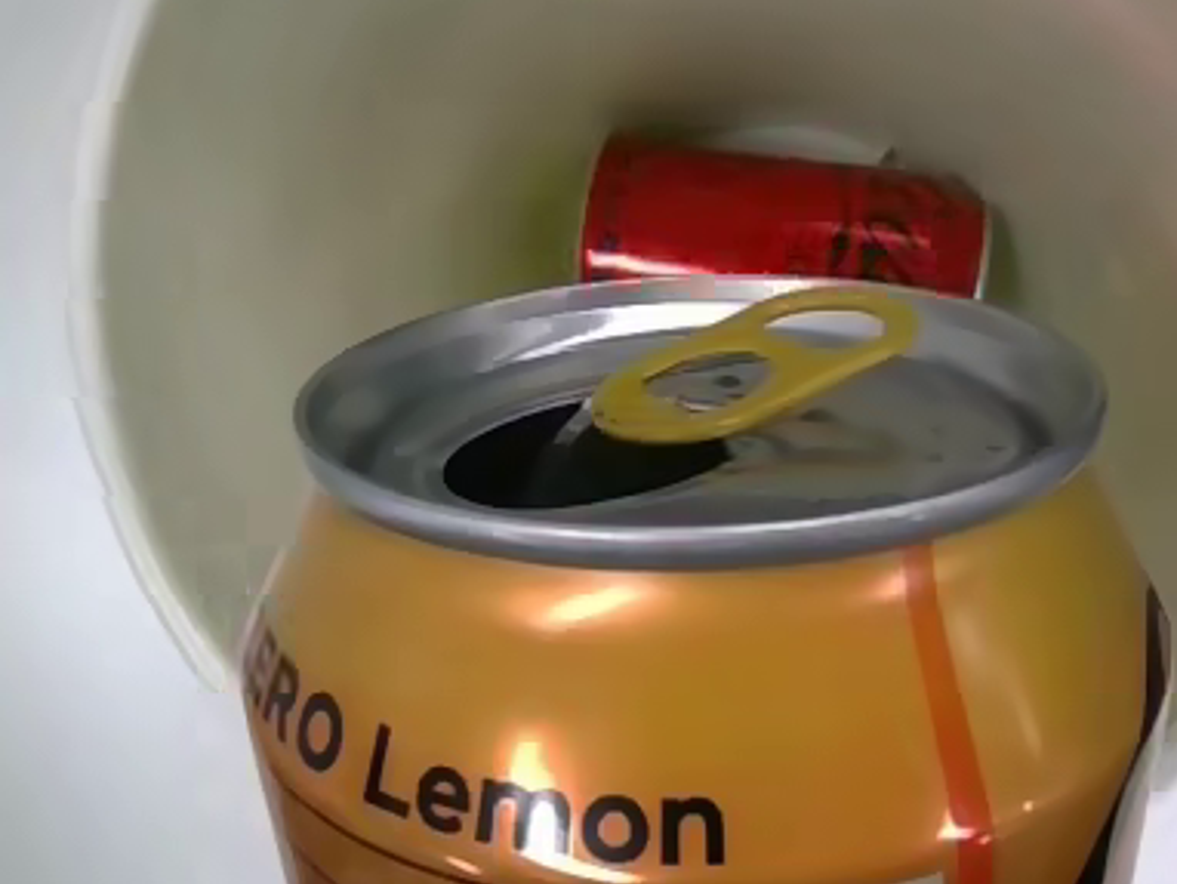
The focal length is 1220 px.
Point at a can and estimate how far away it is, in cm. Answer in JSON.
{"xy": [639, 204], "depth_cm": 35.2}
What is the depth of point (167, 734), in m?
0.435
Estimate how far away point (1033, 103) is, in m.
0.284
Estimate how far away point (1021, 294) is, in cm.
35.8
